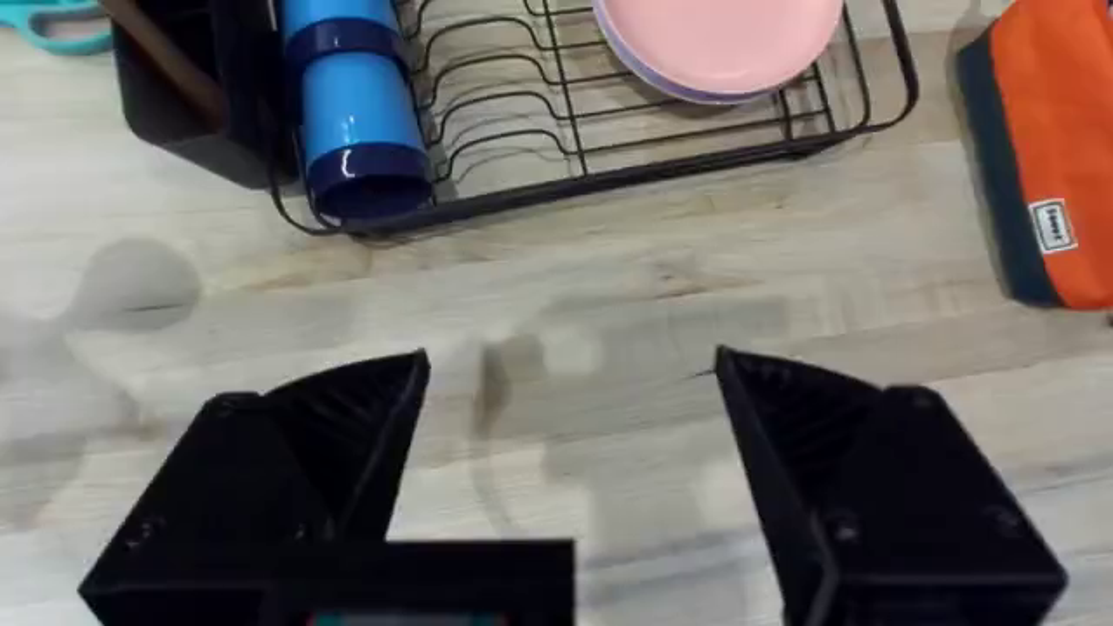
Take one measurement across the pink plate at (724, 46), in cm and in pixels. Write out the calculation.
Actual size ≈ 14.1 cm
Opposite edges: (616, 47), (825, 47)
Size in pixels = 825 - 616 = 209 px
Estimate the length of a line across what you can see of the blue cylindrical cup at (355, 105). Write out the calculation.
Actual size ≈ 6.5 cm
Opposite edges: (302, 114), (410, 96)
Size in pixels = √((410 - 302)² + (114 - 96)²) = 109 px
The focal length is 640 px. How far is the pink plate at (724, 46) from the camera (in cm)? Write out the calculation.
Depth = focal length × actual size / size in pixels = 640 × 14.1 / 209 = 43.2 cm
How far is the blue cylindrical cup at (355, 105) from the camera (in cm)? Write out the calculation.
Depth = focal length × actual size / size in pixels = 640 × 6.5 / 109 = 38.2 cm
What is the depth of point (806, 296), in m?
0.47
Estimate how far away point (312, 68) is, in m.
0.38
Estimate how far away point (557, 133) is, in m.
0.47
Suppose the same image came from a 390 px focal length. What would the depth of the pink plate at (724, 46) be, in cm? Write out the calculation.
Depth = focal length × actual size / size in pixels = 390 × 14.1 / 209 = 26.3 cm
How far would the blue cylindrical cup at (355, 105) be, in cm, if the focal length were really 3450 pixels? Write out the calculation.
Depth = focal length × actual size / size in pixels = 3450 × 6.5 / 109 = 205.7 cm
